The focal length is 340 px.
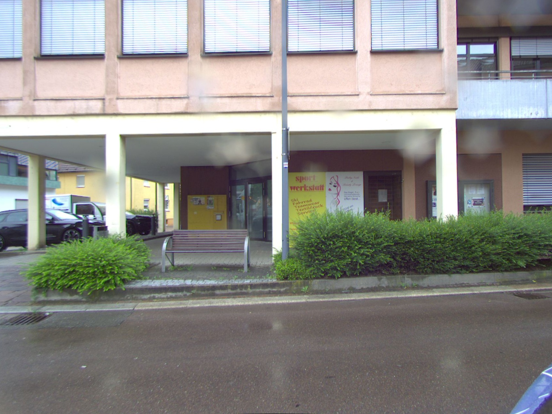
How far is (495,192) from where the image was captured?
34.0 feet

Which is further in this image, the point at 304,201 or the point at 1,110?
the point at 304,201

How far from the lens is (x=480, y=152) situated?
10.6 m

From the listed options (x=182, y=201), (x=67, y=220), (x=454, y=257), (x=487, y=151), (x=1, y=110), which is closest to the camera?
(x=454, y=257)

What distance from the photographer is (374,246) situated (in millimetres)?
6351

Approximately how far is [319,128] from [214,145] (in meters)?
3.55

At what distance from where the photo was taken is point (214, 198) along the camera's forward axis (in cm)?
1406

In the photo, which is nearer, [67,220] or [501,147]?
[501,147]

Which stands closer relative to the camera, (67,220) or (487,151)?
(487,151)

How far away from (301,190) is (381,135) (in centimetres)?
298

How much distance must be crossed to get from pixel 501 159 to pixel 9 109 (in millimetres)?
13568

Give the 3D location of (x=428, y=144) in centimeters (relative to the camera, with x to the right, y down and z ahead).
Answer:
(475, -189, 1062)

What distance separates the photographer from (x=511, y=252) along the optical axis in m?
6.94

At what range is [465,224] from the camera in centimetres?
695

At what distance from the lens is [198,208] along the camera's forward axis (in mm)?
14057

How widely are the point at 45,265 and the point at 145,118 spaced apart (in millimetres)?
3891

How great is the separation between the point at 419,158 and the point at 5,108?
11234mm

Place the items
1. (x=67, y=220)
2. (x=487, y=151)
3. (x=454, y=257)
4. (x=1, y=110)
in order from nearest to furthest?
(x=454, y=257), (x=1, y=110), (x=487, y=151), (x=67, y=220)

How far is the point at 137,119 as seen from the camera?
8.19 m

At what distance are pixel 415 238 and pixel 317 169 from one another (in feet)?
15.6

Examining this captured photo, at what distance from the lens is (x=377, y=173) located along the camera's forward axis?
35.5ft

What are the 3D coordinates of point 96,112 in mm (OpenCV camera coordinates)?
(-4274, -2174, 8168)

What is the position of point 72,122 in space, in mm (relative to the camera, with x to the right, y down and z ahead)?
(-4861, -1952, 8213)
